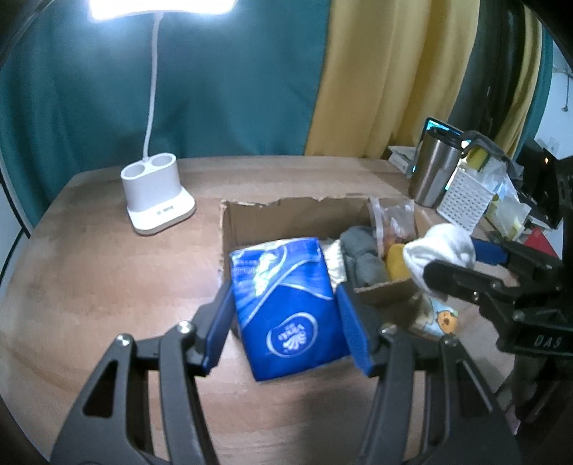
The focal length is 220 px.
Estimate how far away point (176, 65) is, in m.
0.275
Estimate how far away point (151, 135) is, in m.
0.368
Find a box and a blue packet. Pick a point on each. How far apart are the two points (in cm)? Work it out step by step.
Box: pixel (303, 217), depth ≈ 25.8 cm
Blue packet: pixel (287, 309), depth ≈ 10.1 cm
Difference across the image ≈ 5.8 cm
Depth difference = 25.8 − 10.1 = 15.7 cm
Straight-line distance = √(difference across the image² + depth difference²) = √(5.8² + 15.7²) = 16.7 cm
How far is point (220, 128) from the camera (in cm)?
40.4
